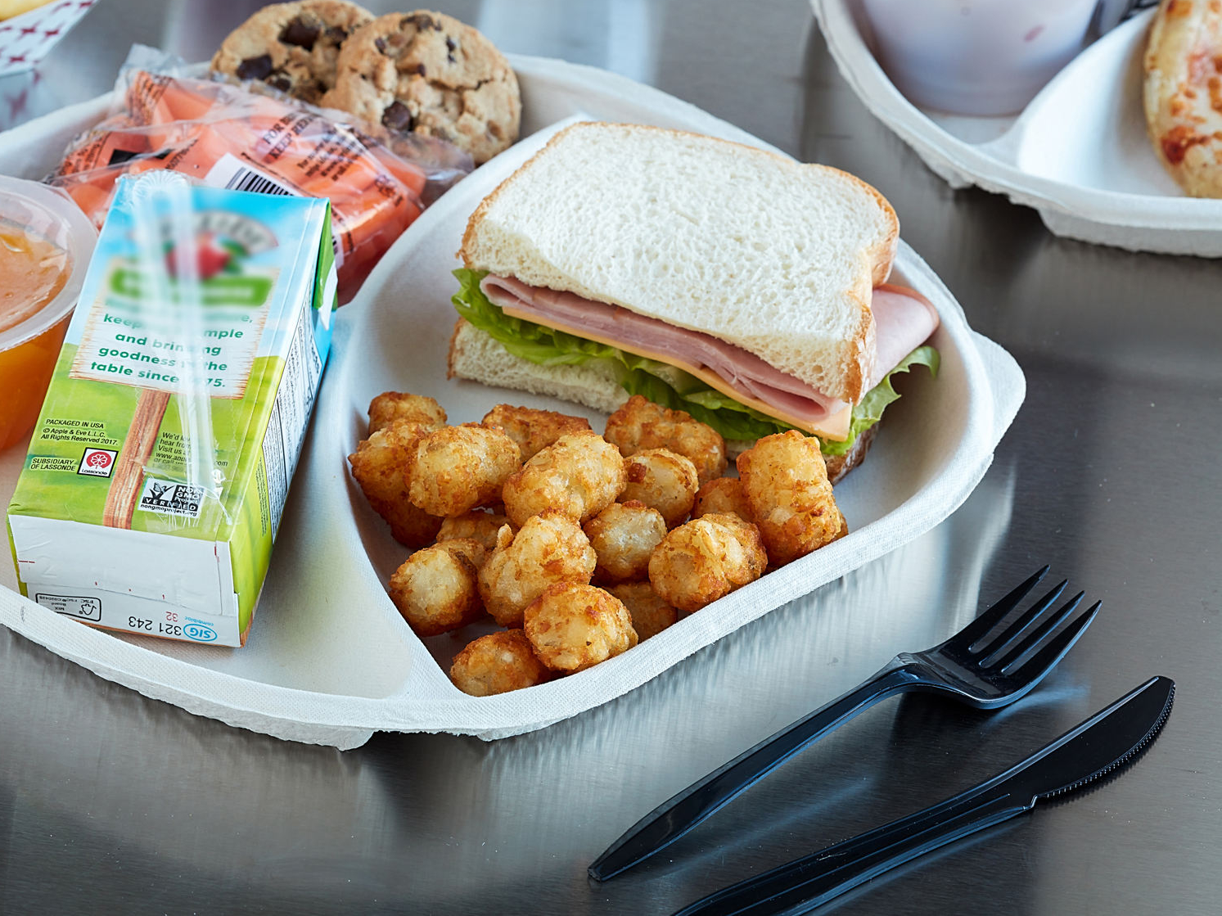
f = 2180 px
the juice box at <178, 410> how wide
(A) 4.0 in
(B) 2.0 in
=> B
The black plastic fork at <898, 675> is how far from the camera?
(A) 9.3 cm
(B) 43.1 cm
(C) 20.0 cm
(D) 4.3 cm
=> B
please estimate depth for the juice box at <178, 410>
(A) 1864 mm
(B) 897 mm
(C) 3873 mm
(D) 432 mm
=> D
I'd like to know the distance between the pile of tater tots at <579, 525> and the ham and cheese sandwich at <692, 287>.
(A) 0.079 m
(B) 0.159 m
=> A
